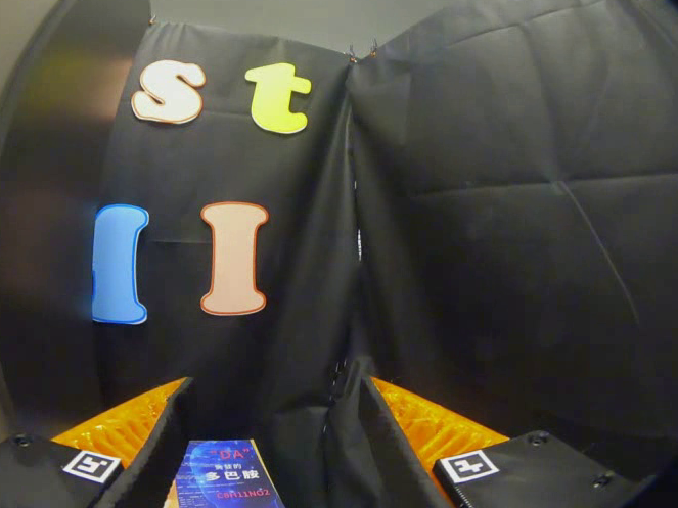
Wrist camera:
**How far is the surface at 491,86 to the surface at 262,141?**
590 millimetres

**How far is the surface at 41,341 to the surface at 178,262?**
483 millimetres

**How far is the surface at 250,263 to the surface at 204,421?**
551 millimetres

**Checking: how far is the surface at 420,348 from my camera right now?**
642 millimetres

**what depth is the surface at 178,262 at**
713 millimetres

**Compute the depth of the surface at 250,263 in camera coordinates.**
806 millimetres

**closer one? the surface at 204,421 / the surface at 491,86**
the surface at 491,86

